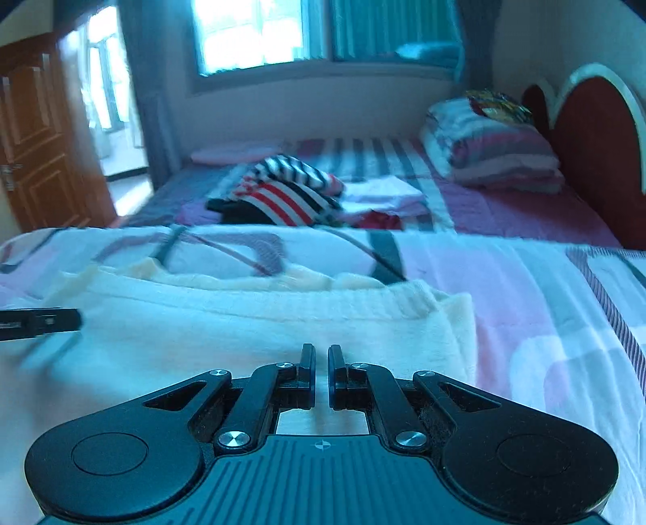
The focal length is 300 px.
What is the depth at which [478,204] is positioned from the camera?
2.883 ft

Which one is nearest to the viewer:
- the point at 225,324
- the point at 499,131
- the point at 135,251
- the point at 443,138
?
the point at 225,324

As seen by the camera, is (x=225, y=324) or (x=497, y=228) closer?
(x=225, y=324)

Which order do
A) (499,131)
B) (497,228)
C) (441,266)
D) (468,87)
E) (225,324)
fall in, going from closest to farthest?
(225,324)
(441,266)
(497,228)
(499,131)
(468,87)

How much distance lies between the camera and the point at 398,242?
0.881 ft

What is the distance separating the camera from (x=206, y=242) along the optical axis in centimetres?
28.8

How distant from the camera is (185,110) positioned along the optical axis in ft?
4.74

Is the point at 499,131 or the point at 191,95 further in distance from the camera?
the point at 191,95

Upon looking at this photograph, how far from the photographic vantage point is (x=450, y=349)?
15.9 cm

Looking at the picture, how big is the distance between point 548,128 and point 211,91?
180.4 centimetres

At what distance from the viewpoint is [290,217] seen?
2.242 ft

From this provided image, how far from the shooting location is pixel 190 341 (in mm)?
181

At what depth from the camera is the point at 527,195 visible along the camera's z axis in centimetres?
92.1

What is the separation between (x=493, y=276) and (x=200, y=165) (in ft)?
4.90

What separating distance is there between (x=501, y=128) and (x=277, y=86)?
1.15 m

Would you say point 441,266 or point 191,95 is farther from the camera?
point 191,95

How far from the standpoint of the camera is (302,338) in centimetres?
18.2

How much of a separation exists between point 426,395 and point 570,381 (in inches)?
6.16

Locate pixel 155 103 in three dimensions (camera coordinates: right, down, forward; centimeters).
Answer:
(-95.2, -99.0, 131.2)

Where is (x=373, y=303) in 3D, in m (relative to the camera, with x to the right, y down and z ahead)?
(0.035, 0.018, 0.202)

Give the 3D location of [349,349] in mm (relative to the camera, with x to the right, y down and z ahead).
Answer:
(16, 42, 171)

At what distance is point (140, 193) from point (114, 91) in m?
1.48

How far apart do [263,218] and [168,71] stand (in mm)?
1465
